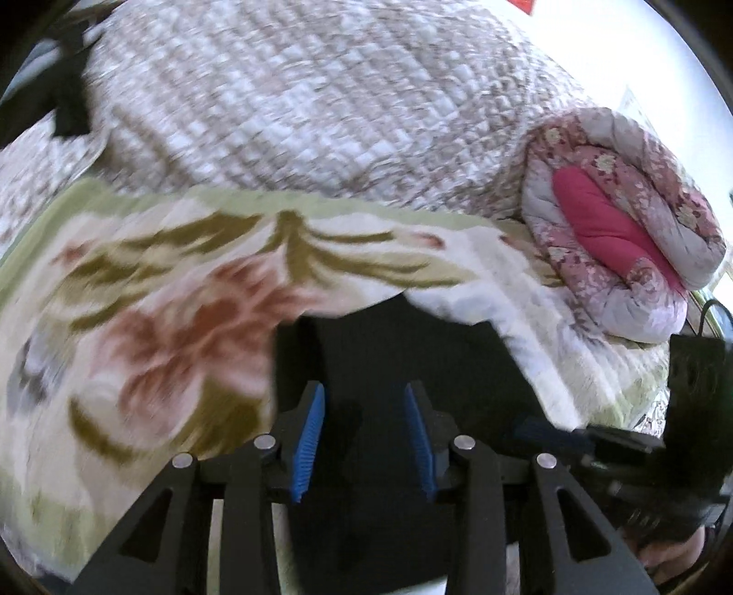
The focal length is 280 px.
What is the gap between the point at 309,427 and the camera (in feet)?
0.29

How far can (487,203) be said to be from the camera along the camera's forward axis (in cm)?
54.9

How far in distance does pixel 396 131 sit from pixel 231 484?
1.614ft

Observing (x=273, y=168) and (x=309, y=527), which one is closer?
(x=309, y=527)

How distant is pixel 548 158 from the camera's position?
16.81 inches

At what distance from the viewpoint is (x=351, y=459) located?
0.16 meters

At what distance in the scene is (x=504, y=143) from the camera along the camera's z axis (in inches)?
17.44

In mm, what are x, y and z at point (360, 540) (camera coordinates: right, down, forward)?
(-1, 128, 121)

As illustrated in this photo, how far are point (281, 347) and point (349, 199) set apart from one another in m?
0.31

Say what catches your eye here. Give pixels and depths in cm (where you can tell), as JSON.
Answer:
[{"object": "quilted beige bedspread", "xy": [298, 100], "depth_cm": 34.4}, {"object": "floral blanket", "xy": [151, 293], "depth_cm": 22.1}, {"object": "pants", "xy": [403, 361], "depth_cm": 22.0}, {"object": "rolled pink flowered quilt", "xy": [623, 224]}]

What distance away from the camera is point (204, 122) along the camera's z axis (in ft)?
1.02

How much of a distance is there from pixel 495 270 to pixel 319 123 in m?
0.36

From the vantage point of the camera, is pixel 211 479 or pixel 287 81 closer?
pixel 211 479

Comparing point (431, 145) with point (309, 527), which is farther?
point (431, 145)

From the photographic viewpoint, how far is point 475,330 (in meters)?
0.27

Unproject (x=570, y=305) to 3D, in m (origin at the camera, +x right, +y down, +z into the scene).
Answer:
(0.341, -0.016, 0.368)

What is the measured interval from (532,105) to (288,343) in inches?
24.80

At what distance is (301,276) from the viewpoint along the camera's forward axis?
0.29 m
